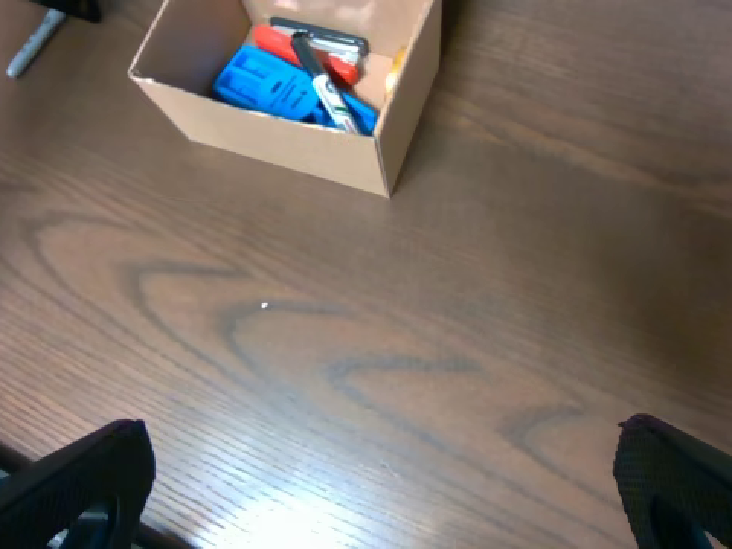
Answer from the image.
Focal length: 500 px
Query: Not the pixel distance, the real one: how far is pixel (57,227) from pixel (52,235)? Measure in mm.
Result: 8 mm
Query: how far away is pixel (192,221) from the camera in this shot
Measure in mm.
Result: 430 mm
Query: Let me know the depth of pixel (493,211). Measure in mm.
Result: 398 mm
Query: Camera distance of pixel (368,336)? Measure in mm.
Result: 386 mm
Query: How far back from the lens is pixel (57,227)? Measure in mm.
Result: 445 mm
